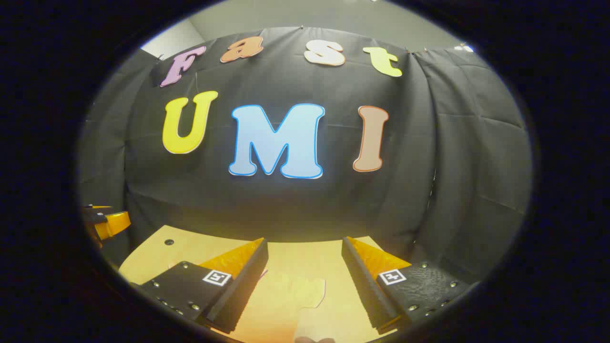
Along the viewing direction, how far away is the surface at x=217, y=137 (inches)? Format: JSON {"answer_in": 22.1}
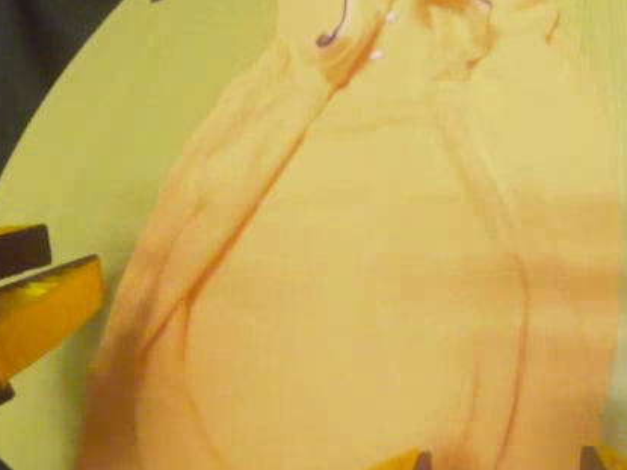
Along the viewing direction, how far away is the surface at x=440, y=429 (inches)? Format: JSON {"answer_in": 6.8}
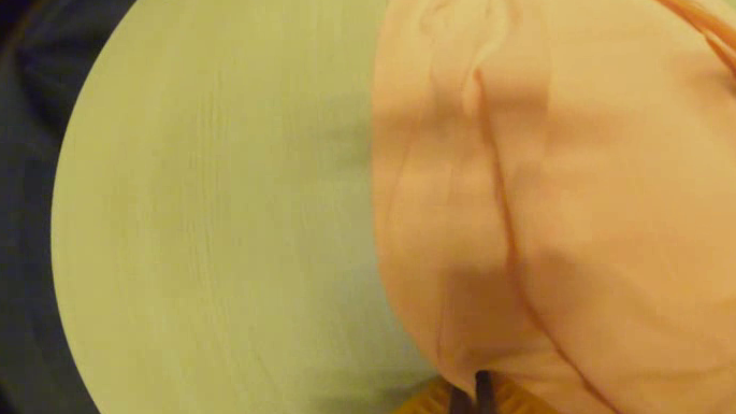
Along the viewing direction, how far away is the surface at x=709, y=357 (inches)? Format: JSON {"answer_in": 3.5}
